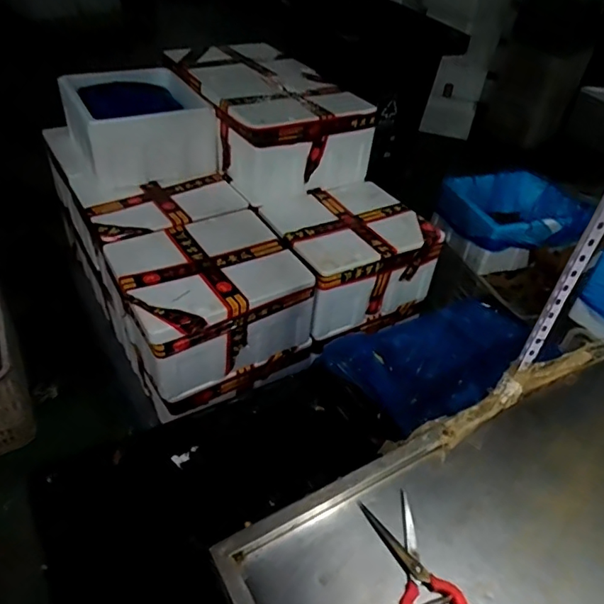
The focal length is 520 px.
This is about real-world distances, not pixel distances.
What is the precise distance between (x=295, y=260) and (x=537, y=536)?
2.973 feet

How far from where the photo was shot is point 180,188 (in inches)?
65.21

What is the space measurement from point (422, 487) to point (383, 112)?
5.791 ft

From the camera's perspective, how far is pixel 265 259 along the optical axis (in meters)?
1.41

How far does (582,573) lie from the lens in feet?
2.02

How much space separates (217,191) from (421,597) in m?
1.32

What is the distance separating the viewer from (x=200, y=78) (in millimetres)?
1750

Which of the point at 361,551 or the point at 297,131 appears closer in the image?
the point at 361,551

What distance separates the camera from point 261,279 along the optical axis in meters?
1.33

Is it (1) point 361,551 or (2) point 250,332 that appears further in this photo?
(2) point 250,332

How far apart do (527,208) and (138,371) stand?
1613 millimetres

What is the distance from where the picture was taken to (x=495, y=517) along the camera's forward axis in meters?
0.66

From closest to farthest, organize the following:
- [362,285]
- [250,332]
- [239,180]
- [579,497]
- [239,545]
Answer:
[239,545]
[579,497]
[250,332]
[362,285]
[239,180]

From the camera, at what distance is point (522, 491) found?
689mm

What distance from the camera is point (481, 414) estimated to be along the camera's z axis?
759mm

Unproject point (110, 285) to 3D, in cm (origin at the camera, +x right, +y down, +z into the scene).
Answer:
(-60.8, -5.3, 164.3)

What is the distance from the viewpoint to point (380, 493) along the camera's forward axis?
0.67 m

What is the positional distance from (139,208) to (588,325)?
1.28 meters

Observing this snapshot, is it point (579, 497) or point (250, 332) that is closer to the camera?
point (579, 497)

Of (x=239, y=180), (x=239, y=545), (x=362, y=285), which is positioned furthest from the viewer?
(x=239, y=180)

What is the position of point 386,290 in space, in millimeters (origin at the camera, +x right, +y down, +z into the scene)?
(252, -35, 1542)

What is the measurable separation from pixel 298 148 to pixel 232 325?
61.9 cm

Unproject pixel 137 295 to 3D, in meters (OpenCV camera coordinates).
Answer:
(-0.404, -0.017, 1.275)
